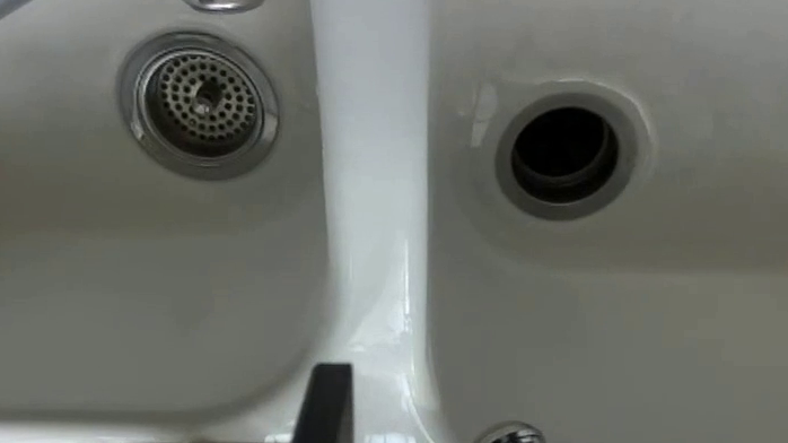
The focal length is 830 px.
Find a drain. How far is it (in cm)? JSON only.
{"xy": [195, 92], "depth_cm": 61.3}
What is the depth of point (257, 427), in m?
0.511
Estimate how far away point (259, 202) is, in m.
0.654
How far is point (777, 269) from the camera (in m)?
0.729
